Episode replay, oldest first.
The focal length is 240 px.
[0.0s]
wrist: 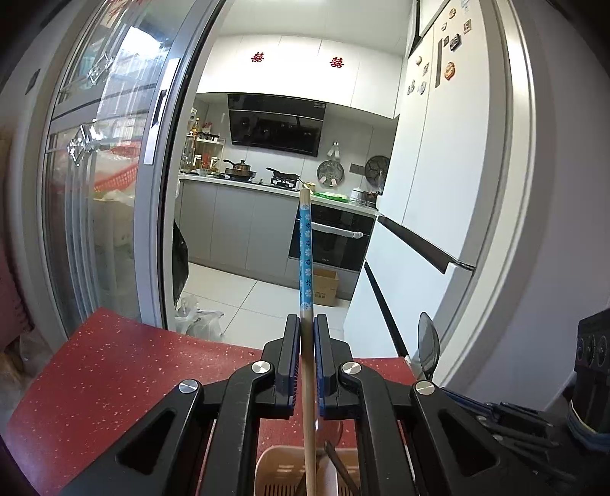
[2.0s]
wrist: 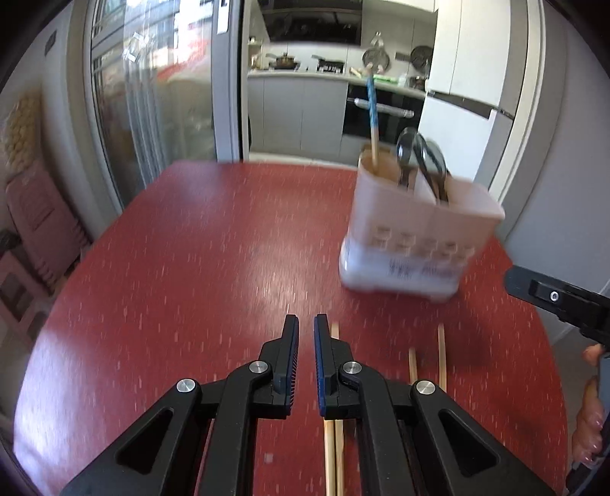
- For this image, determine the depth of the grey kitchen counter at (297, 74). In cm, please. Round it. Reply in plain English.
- The z-distance from the camera to the grey kitchen counter at (297, 74) is 140 cm.
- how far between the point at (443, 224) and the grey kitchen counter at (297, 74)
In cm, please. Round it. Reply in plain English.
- The estimated distance from the grey kitchen counter at (297, 74) to the point at (443, 224) is 187 cm.
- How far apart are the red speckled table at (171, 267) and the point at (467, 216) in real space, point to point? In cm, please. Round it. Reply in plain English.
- The point at (467, 216) lies at a distance from the red speckled table at (171, 267) of about 34 cm.
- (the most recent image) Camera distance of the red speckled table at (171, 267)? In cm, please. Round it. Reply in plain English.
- The range from the camera to the red speckled table at (171, 267) is 27 cm.
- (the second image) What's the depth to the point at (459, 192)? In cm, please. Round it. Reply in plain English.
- The z-distance from the camera to the point at (459, 192) is 22 cm.
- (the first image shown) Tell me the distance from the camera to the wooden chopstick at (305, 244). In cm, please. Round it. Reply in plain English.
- The distance from the camera to the wooden chopstick at (305, 244) comes out to 14 cm.
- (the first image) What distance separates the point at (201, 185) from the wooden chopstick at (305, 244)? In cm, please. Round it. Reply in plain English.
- Going straight from the point at (201, 185) to the wooden chopstick at (305, 244) covers 192 cm.
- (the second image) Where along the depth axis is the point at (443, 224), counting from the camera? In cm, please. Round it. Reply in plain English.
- The camera depth at the point at (443, 224) is 18 cm.
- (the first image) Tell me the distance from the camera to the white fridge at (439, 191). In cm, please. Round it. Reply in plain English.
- The distance from the camera to the white fridge at (439, 191) comes out to 58 cm.
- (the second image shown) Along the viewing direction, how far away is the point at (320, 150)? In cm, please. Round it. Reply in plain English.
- The camera is separated from the point at (320, 150) by 185 cm.
